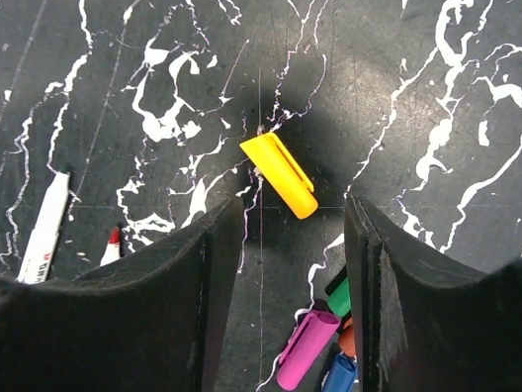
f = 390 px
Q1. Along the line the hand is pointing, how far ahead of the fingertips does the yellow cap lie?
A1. 0.9 inches

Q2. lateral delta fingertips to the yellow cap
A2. left by 0.4 inches

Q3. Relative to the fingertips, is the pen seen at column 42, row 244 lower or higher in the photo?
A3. lower

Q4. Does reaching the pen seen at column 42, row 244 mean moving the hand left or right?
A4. left

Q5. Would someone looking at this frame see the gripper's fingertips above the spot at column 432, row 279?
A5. yes

